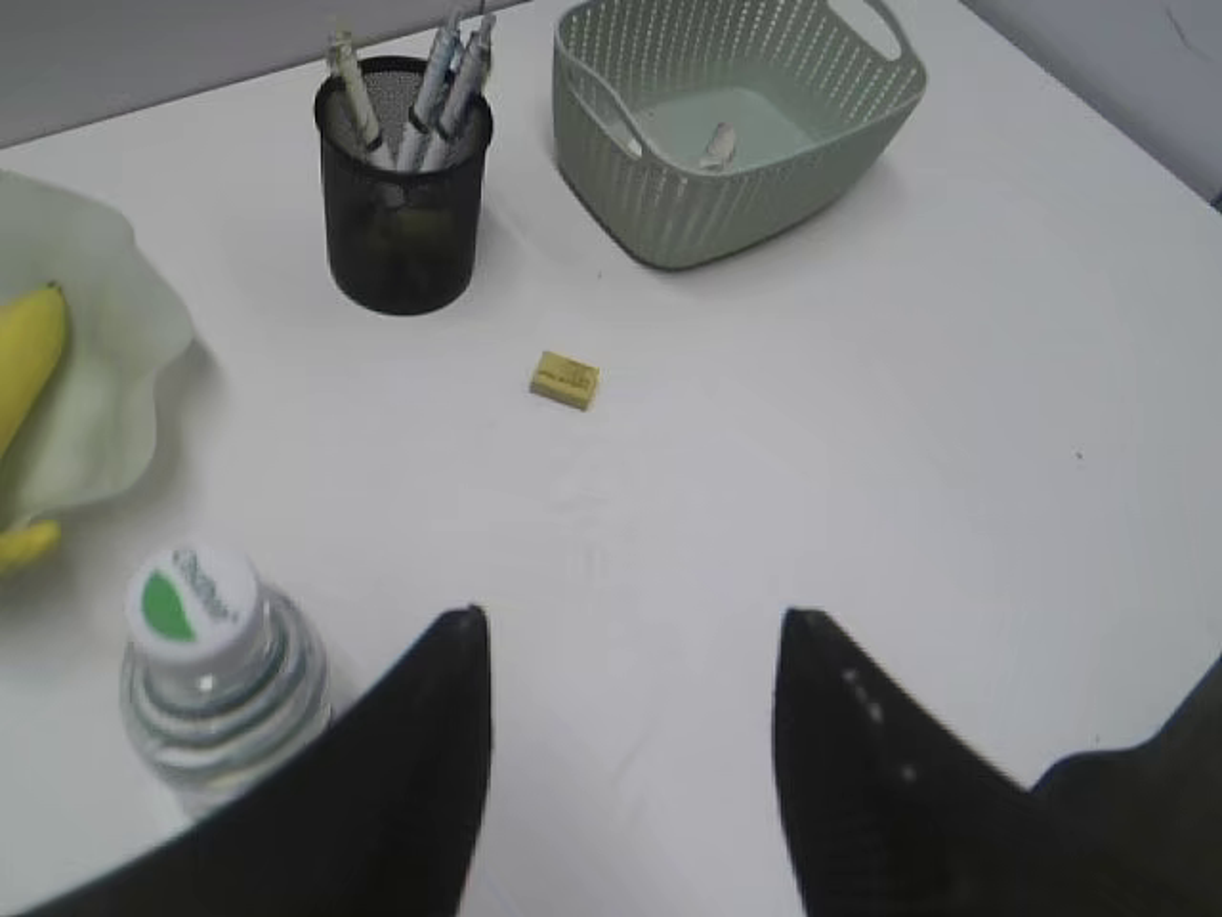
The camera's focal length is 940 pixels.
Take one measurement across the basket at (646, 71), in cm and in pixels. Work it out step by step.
Physical size ≈ 19.6 cm
Edges: (556, 134), (894, 134)
Size in pixels = 894 - 556 = 338 px
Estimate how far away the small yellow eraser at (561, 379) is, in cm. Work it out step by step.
Physical size ≈ 3.2 cm
Edges: (536, 370), (594, 391)
Size in pixels = √((594 - 536)² + (391 - 370)²) = 62 px
Depth = focal length × physical size / size in pixels = 940 × 3.2 / 62 = 48.5 cm
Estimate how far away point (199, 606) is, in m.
0.234
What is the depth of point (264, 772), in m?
0.299
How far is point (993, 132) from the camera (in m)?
0.691
